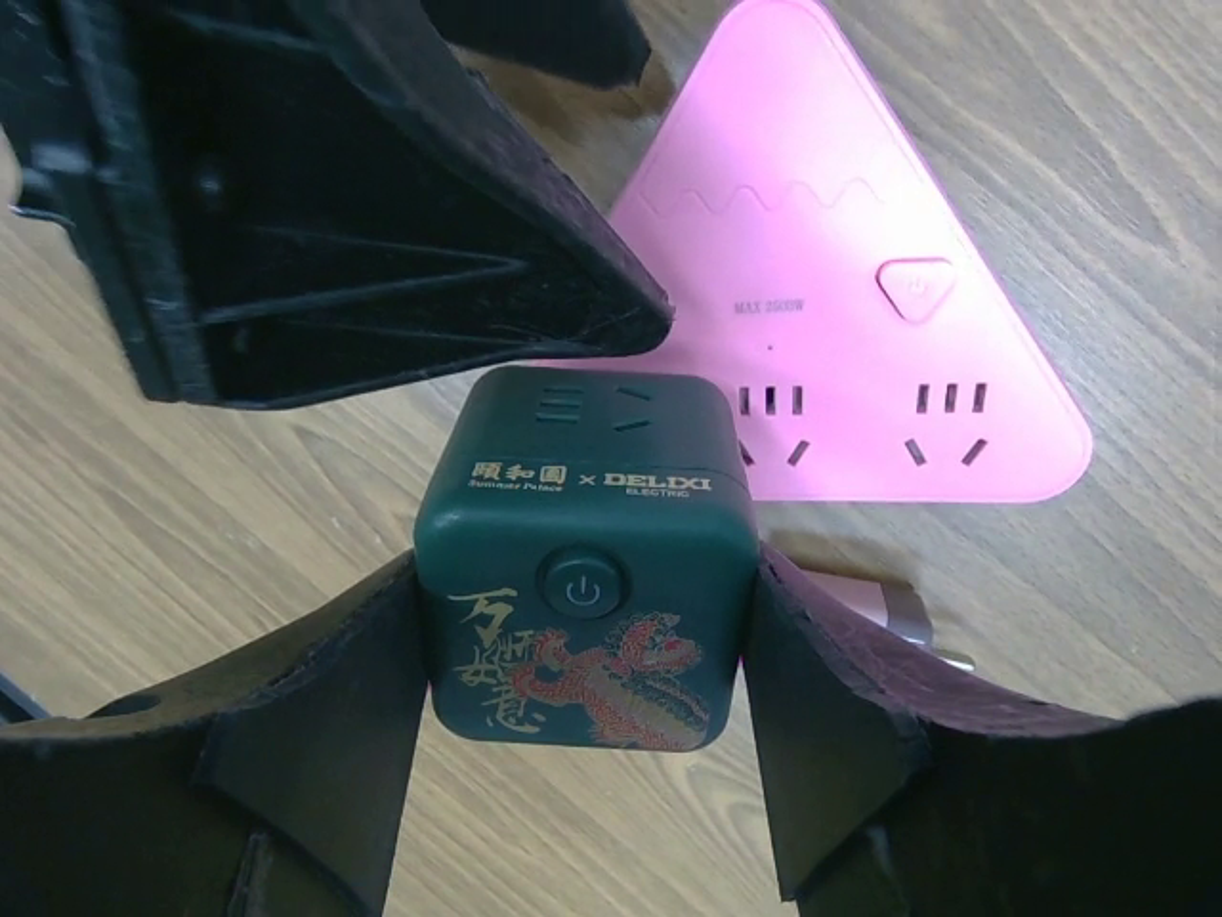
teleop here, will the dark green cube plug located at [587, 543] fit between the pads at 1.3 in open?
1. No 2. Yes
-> 1.
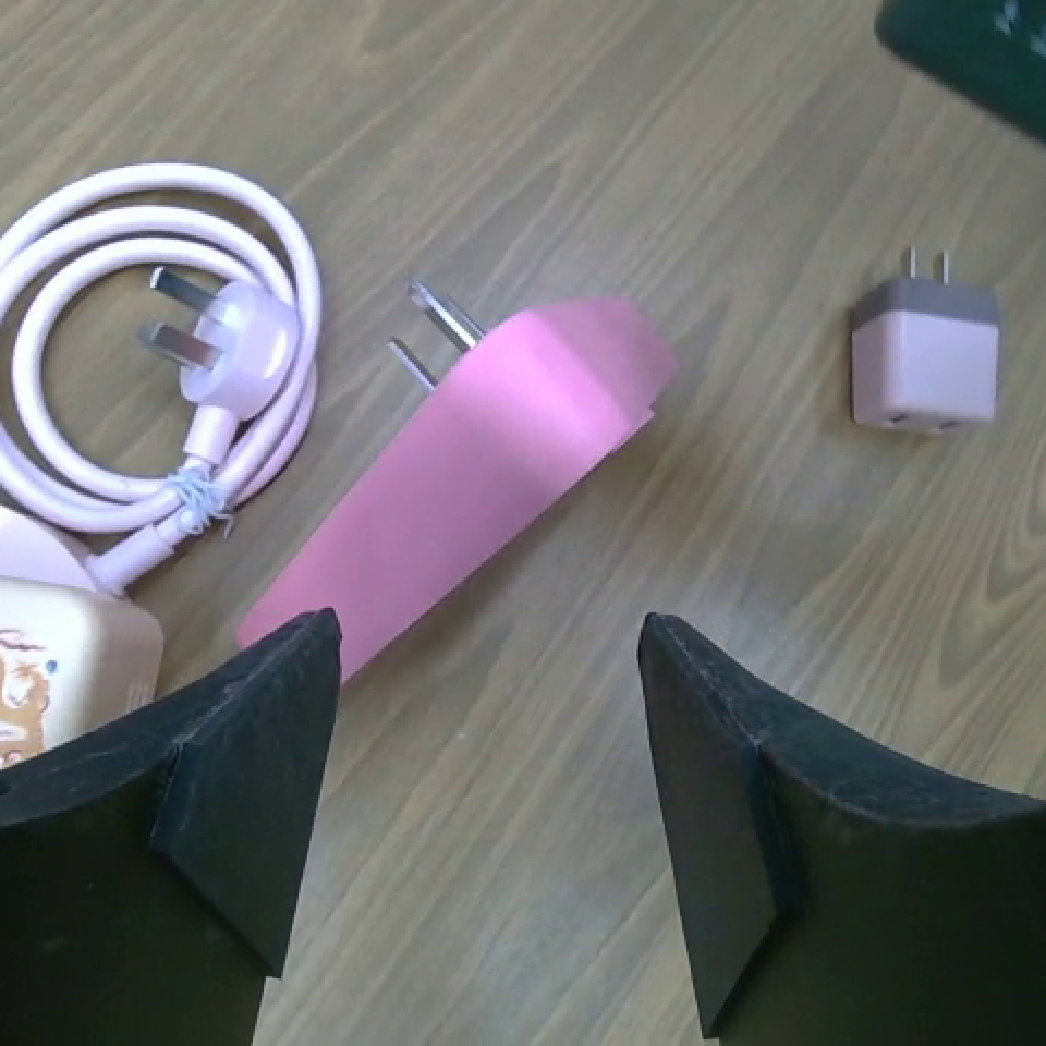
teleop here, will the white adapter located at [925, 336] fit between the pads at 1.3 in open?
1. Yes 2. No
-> 2.
